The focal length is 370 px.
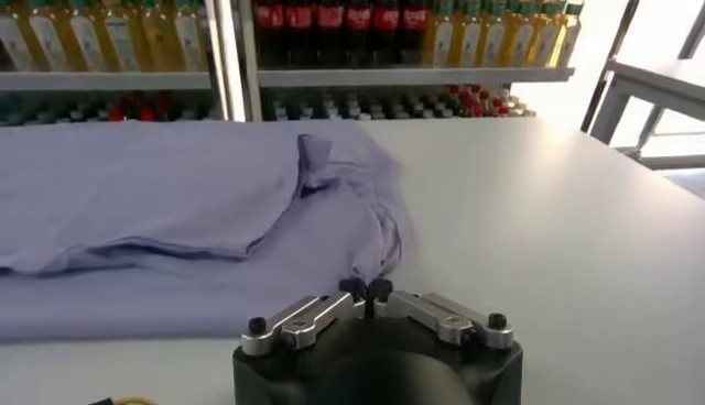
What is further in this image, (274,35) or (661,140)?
(661,140)

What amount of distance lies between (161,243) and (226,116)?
2.156 ft

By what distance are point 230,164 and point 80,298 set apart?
0.166m

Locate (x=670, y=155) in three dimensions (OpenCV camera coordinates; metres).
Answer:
(1.855, -0.303, 2.140)

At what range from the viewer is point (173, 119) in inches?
39.23

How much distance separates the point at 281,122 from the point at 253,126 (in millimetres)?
33

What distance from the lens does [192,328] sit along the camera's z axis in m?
0.195

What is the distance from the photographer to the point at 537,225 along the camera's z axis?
0.944 ft

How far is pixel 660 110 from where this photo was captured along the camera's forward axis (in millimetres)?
1989

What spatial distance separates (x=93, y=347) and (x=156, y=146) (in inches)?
9.35

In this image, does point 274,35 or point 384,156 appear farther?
point 274,35

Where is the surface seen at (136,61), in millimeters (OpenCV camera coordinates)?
(-516, -341, 846)

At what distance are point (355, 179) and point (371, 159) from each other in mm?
45

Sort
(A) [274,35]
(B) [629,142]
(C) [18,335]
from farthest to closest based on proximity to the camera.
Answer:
1. (B) [629,142]
2. (A) [274,35]
3. (C) [18,335]

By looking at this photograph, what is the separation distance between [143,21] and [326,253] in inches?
33.55

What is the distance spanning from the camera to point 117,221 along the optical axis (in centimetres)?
26.5

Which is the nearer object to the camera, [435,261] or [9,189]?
[435,261]

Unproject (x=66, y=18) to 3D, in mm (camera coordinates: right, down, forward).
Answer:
(-637, -415, 796)

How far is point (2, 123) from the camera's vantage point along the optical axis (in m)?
0.942

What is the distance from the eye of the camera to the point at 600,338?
201mm

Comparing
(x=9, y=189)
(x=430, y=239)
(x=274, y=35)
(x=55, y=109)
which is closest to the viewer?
(x=430, y=239)

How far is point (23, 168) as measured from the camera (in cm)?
32.4

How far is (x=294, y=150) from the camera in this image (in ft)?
1.187
